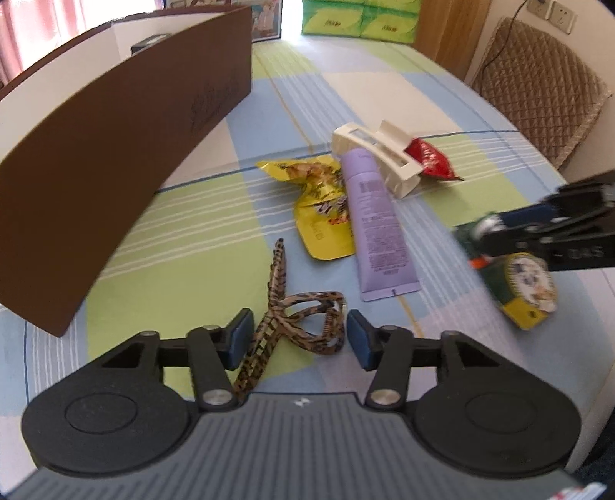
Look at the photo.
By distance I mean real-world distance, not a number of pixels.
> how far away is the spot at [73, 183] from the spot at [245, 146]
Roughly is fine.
17 centimetres
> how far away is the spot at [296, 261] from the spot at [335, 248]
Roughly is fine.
3 centimetres
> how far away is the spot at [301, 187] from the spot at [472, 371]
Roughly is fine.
18 centimetres
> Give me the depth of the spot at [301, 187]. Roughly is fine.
22 centimetres
